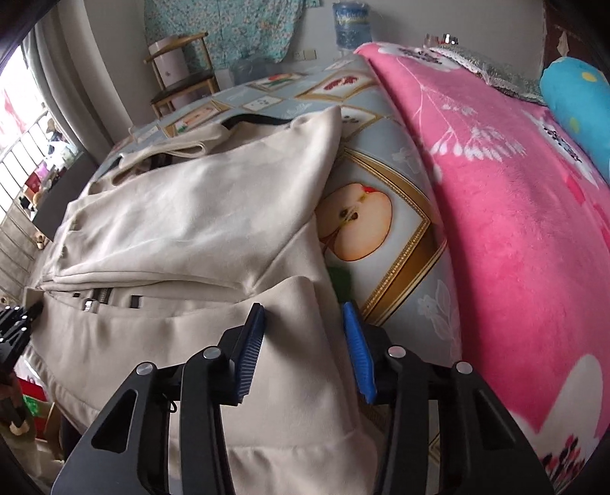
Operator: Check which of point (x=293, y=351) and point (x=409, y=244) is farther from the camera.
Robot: Point (x=409, y=244).
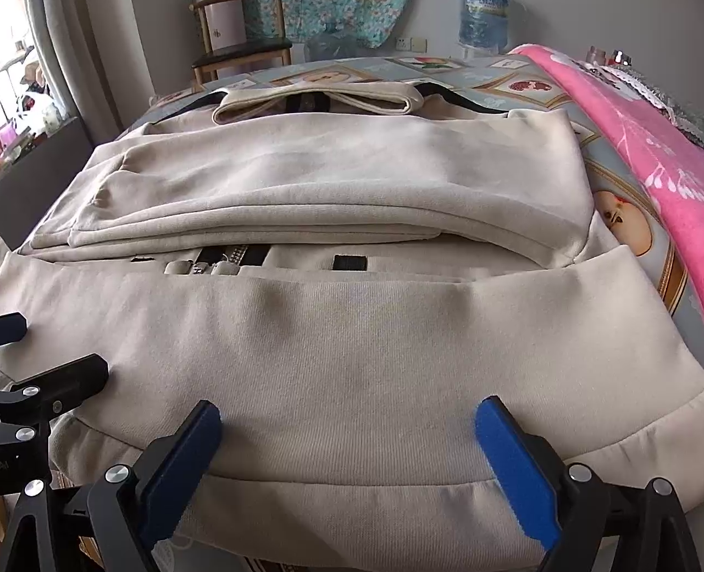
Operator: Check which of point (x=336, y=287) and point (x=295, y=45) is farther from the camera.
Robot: Point (x=295, y=45).
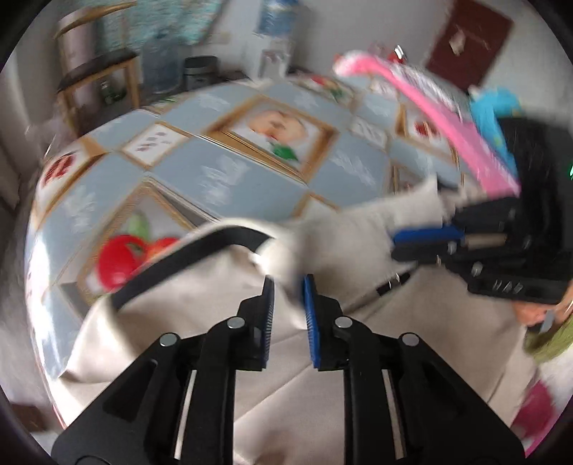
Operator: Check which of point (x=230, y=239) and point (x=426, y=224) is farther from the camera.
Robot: Point (x=426, y=224).
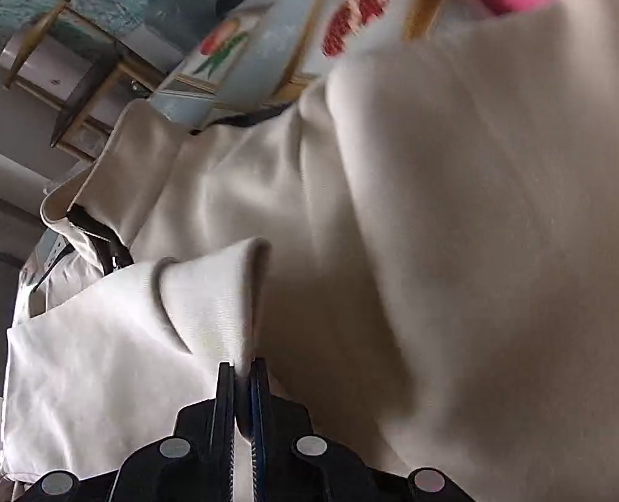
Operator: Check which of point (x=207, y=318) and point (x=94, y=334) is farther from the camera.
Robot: Point (x=94, y=334).
